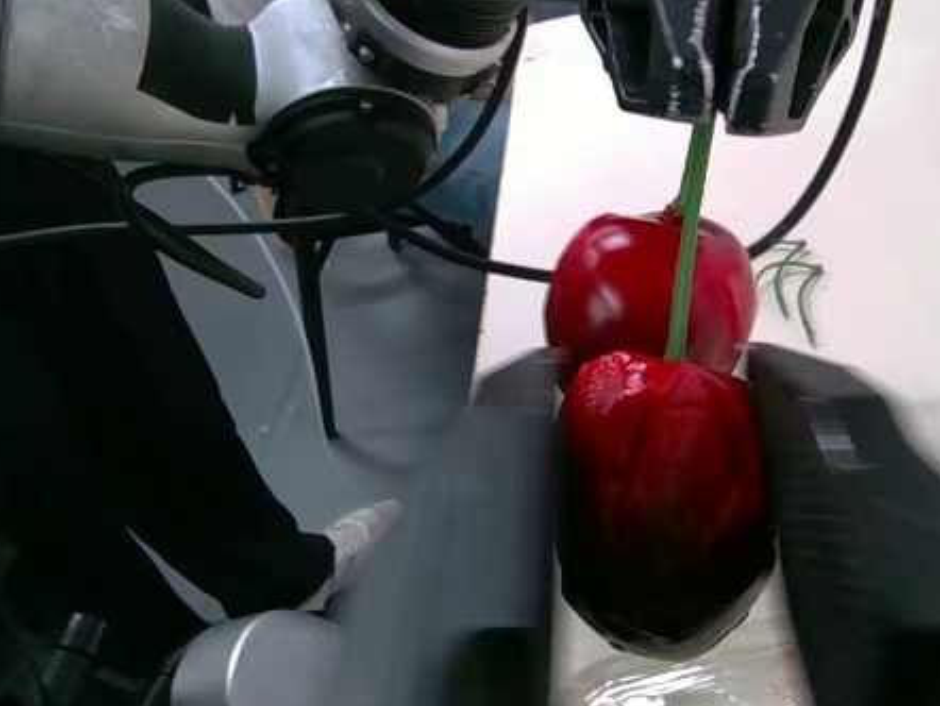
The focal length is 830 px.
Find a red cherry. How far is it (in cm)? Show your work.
Position in the image: (666, 549)
Endpoints: (665, 362), (665, 658)
Span in pixels = 658 - 362 = 296 px
Real span ≈ 3.1 cm
Distance = focal length * real span / span in pixels = 830 * 3.1 / 296 = 8.7 cm
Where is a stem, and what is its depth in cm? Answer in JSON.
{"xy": [685, 298], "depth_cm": 10.1}
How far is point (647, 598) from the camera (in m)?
0.08
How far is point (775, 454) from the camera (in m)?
0.08
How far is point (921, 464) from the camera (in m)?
0.07
